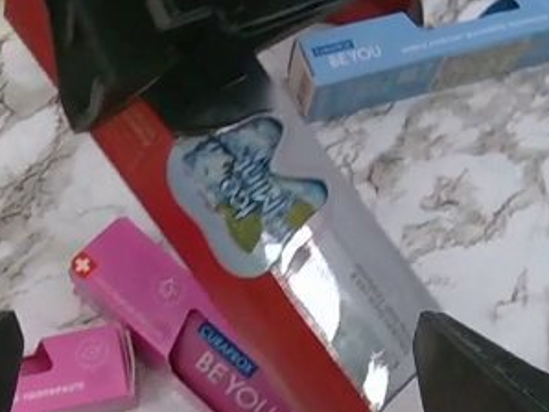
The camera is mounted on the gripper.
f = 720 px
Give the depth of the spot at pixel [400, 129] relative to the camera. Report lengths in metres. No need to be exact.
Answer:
I'd estimate 0.41m.
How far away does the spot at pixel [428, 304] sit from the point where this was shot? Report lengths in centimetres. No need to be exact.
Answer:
24cm, roughly.
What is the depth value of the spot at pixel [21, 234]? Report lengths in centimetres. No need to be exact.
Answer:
Looks like 36cm.
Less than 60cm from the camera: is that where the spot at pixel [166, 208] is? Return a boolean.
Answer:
true
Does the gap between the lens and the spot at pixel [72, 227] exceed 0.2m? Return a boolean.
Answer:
true
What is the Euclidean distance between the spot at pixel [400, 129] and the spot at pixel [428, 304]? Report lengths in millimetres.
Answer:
It's about 188mm.
